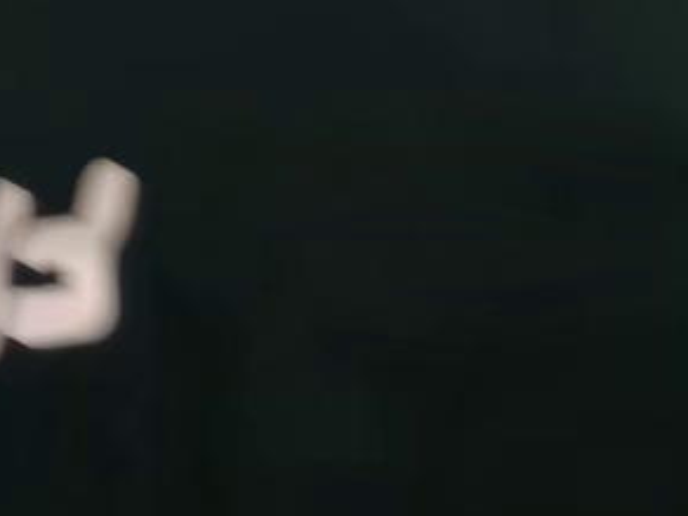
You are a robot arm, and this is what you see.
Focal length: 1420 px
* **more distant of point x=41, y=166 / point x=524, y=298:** point x=41, y=166
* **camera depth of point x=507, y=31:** 12 inches
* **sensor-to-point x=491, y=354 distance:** 11 inches
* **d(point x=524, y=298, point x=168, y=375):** 4 inches
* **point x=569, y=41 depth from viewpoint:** 12 inches
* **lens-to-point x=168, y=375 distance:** 13 inches
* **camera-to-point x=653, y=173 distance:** 11 inches
